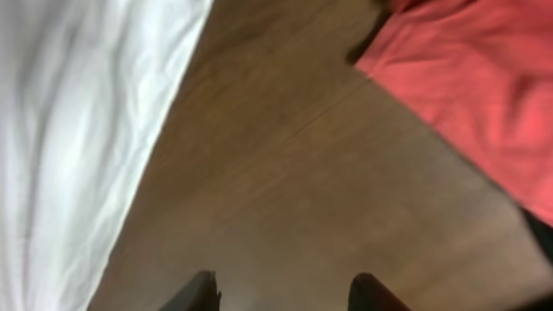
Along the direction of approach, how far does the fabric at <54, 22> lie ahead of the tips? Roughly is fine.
23cm.
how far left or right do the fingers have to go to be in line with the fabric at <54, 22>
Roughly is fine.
Left: 17cm.
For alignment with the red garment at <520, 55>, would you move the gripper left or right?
Right.
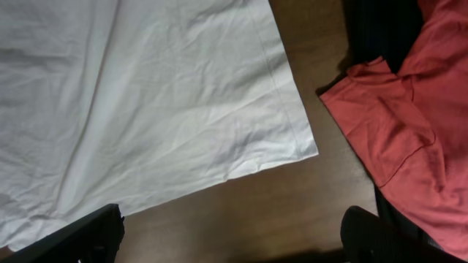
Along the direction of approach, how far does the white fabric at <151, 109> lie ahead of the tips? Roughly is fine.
27cm.
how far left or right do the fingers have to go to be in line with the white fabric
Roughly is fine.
Left: 12cm.
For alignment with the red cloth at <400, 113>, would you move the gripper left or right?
Right.
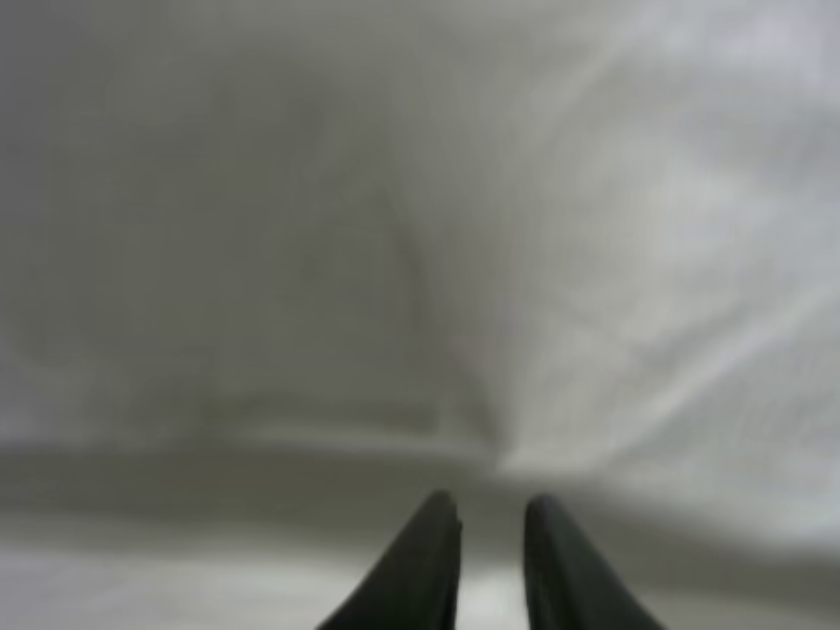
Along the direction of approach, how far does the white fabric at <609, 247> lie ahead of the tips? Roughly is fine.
3cm.
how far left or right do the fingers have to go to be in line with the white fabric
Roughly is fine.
Right: 2cm.
